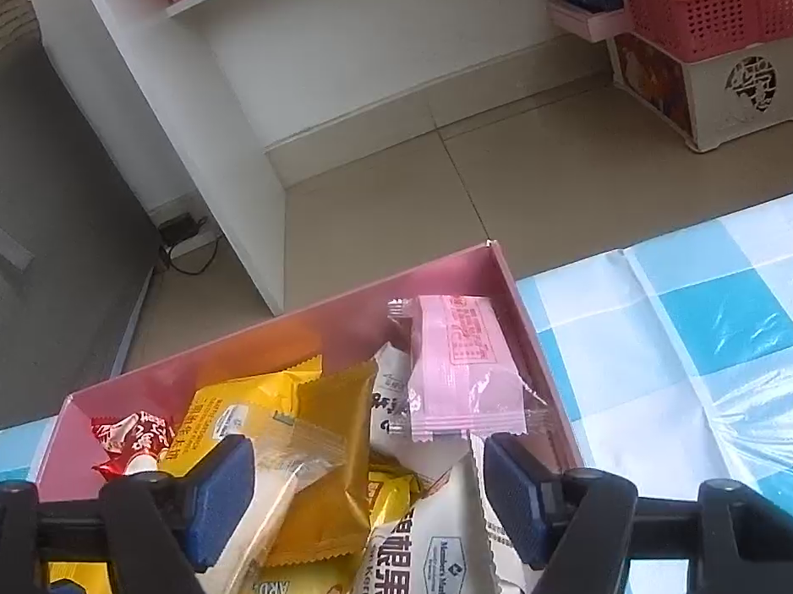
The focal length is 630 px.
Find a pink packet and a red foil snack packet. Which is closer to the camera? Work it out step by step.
Pink packet: pixel (464, 388), depth ≈ 21.2 cm
Red foil snack packet: pixel (135, 441), depth ≈ 29.4 cm
Depths: 21.2 < 29.4
Closer to the camera: pink packet
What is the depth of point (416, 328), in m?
0.257
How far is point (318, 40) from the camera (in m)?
1.087
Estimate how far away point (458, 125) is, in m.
1.186
